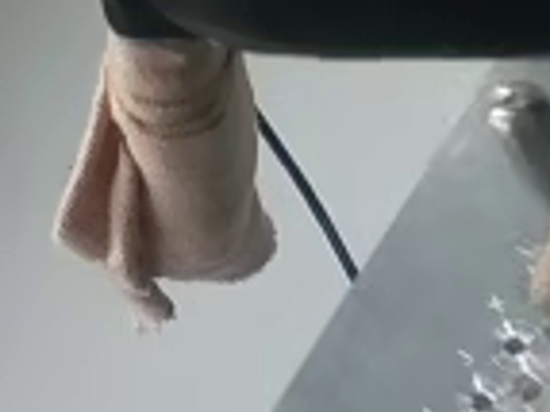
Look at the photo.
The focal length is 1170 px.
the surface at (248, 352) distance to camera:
127 centimetres
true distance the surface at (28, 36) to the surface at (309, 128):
52 centimetres
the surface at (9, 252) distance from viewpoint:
150 centimetres
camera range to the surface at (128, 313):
137 centimetres
